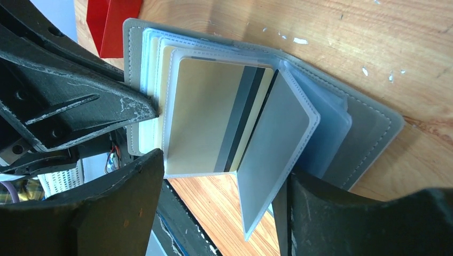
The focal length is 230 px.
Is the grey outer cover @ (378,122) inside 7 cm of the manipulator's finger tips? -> nope
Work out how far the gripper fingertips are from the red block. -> 20.3 cm
